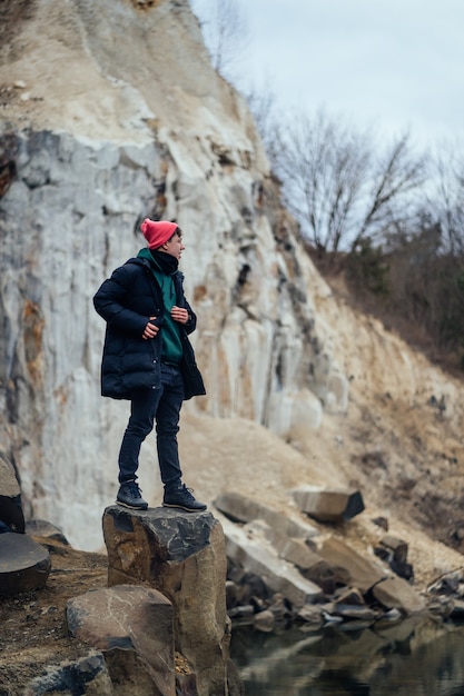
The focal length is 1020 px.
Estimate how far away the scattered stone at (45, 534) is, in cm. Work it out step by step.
Endpoints: (25, 530), (65, 536)
True size ≈ 36.8 cm
Apparent size = sqrt((65 - 25)^2 + (536 - 530)^2) = 40 px
Distance = focal length * true size / apparent size = 1020 * 36.8 / 40 = 938.4 cm
